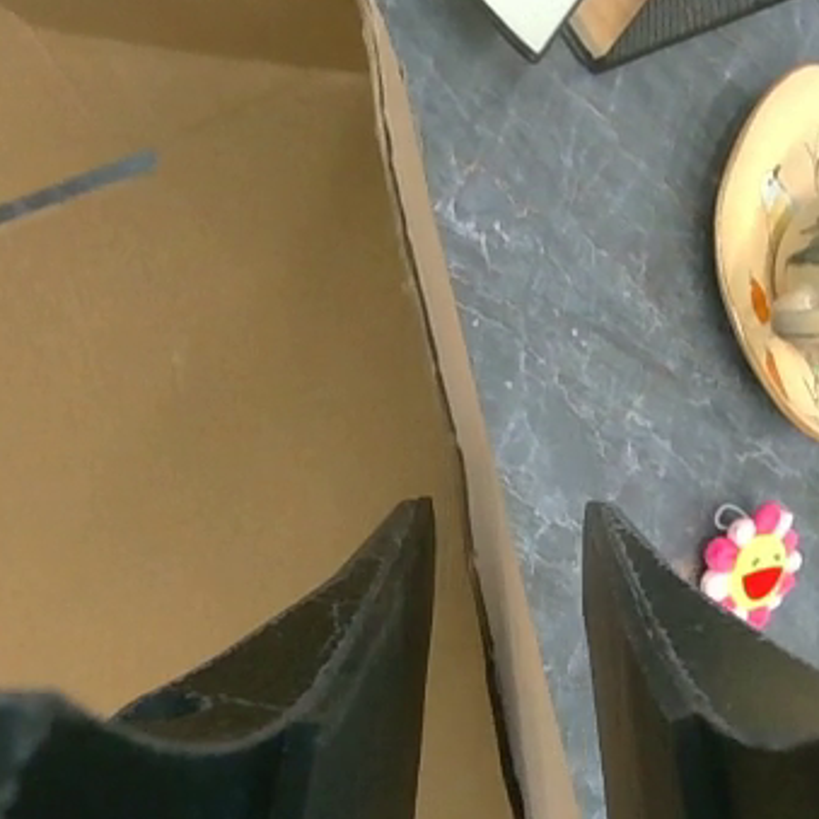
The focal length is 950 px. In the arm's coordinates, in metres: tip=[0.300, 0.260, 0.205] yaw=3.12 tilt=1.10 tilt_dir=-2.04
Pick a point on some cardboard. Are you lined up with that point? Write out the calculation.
Cardboard: at (107, 341)
Spot straight below the gripper: (330, 505)
Offset right in the image ≈ -0.032 m
Offset up in the image ≈ 0.035 m
Image right, in the arm's axes = (cos(yaw), sin(yaw)) = (cos(3.12), sin(3.12)) = (-1.000, 0.022)
Image up, in the arm's axes = (-sin(yaw), cos(yaw)) = (-0.022, -1.000)
Move = offset right × image right + offset up × image up = -0.032 × (-1.000, 0.022) + 0.035 × (-0.022, -1.000) = (0.031, -0.036) m
New position = tip + move = (0.300, 0.260) + (0.031, -0.036) = (0.331, 0.224) m
Distance to move = √(0.031² + (-0.036)²) = 0.048 m
Lined up (within 0.02 m)? 0.048 ≥ 0.02, so no
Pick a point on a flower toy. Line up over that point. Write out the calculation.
Flower toy: at (752, 564)
Spot straight below the gripper: (330, 505)
Offset right in the image ≈ 0.299 m
Offset up in the image ≈ -0.047 m
Image right, in the arm's axes = (cos(yaw), sin(yaw)) = (cos(3.12), sin(3.12)) = (-1.000, 0.022)
Image up, in the arm's axes = (-sin(yaw), cos(yaw)) = (-0.022, -1.000)
Move = offset right × image right + offset up × image up = 0.299 × (-1.000, 0.022) + (-0.047) × (-0.022, -1.000) = (-0.298, 0.054) m
New position = tip + move = (0.300, 0.260) + (-0.298, 0.054) = (0.002, 0.314) m
Distance to move = √((-0.298)² + 0.054²) = 0.303 m
Lined up to begin with (within 0.02 m)? 0.303 ≥ 0.02, so no
